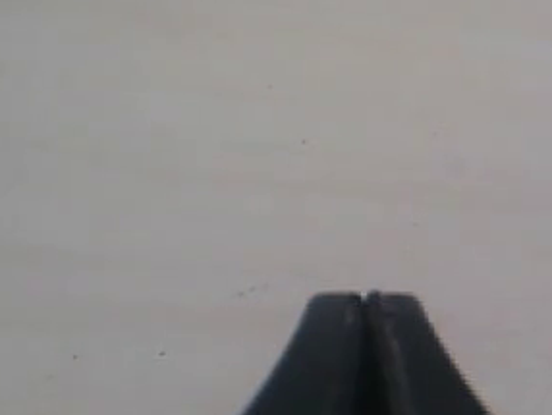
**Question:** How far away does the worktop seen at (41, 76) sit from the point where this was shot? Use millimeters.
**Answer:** Depth: 500 mm.

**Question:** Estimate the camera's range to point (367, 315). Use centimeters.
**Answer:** Depth: 10.9 cm.

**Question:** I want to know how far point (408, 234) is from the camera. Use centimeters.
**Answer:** 42.2 cm.

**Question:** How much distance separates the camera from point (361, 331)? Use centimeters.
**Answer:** Maybe 10.5 cm.

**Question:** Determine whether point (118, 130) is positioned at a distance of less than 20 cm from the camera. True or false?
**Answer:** false

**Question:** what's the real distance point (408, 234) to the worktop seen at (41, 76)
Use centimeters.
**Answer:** That's roughly 21.1 cm.

